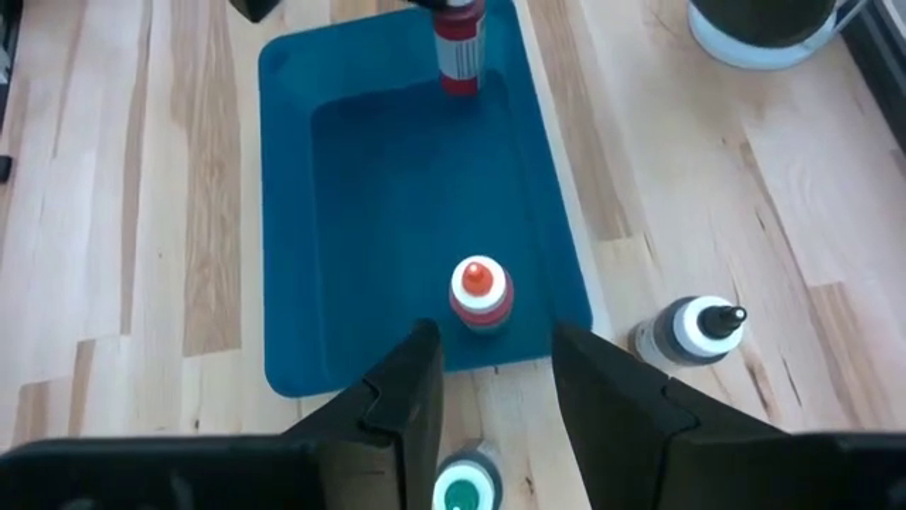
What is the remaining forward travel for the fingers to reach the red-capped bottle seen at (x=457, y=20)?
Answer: Approx. 0.209 meters.
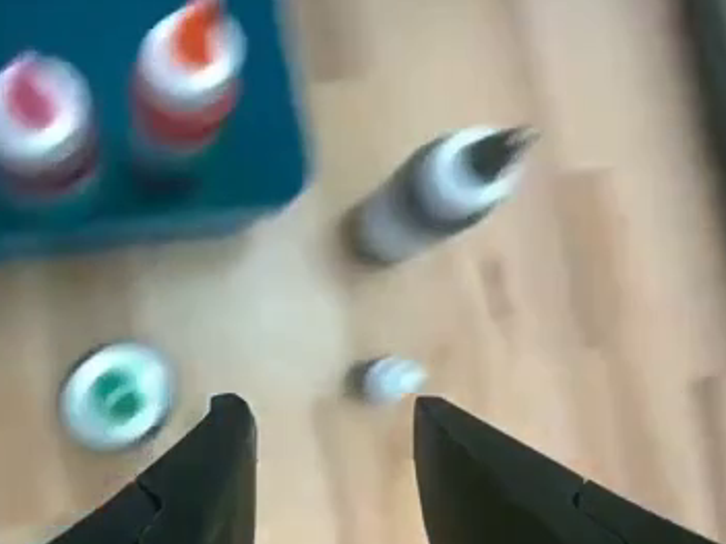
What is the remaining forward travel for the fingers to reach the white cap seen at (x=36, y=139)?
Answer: Approx. 0.103 meters.
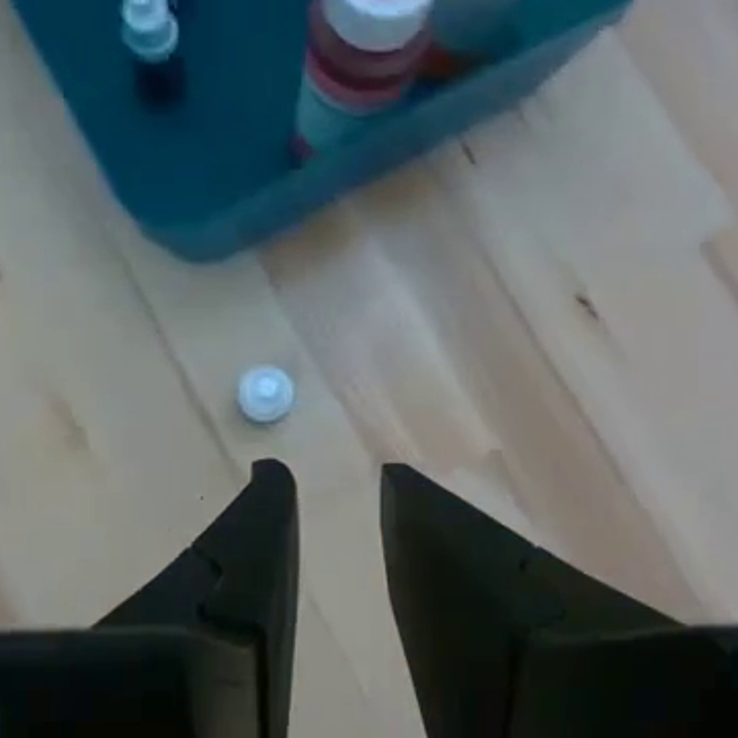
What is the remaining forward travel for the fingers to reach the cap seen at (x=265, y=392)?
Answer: Approx. 0.093 meters.
